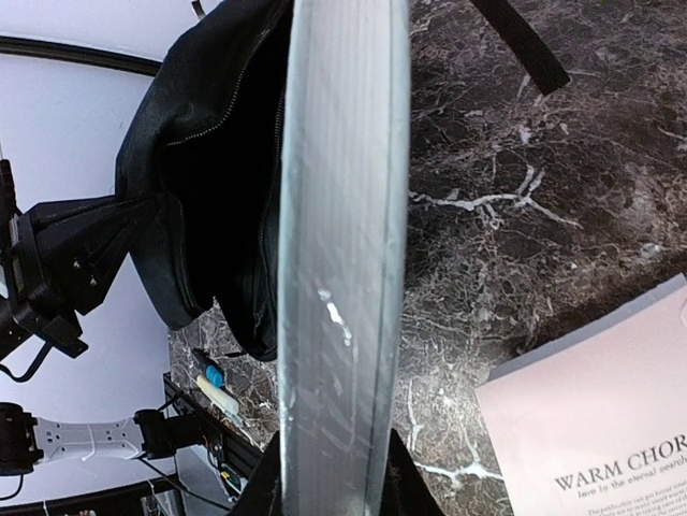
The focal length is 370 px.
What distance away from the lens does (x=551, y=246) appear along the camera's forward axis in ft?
0.732

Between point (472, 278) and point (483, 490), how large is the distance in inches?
7.10

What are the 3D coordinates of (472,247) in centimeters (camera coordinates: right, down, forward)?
(10.6, -0.8, 26.7)

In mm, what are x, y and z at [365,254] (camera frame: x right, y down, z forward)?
(4, -1, 51)

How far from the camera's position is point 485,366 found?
0.257m

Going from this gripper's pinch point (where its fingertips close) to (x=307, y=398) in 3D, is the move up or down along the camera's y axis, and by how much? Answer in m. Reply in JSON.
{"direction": "up", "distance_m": 0.031}

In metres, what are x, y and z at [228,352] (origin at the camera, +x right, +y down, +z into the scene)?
(-0.162, 0.142, 0.536)

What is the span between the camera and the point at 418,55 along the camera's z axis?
0.295m

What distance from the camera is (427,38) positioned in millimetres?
286

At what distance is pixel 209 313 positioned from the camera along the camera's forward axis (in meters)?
0.578

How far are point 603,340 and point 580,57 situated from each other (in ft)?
0.636

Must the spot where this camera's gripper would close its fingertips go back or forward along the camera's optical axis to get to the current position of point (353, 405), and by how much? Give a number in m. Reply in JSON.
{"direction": "back", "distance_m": 0.041}

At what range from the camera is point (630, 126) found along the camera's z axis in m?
0.176

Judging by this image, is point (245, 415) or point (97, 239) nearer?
point (97, 239)

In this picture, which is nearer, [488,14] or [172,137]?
[172,137]

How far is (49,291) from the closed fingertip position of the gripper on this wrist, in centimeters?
16.6

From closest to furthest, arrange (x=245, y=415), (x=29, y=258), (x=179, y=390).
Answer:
(x=29, y=258) → (x=245, y=415) → (x=179, y=390)

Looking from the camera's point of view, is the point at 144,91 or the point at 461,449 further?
the point at 144,91

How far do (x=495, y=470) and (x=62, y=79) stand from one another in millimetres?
977

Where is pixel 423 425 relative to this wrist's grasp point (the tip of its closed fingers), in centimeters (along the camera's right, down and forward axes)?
(7.9, 9.4, 20.1)

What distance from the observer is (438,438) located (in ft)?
0.927

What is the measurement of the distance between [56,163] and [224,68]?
0.690 meters

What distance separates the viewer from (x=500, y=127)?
246mm

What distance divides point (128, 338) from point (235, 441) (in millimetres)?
375

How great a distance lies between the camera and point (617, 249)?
0.189 meters

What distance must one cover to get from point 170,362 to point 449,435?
66.0cm

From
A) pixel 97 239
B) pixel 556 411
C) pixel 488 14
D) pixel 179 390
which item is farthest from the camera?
pixel 179 390
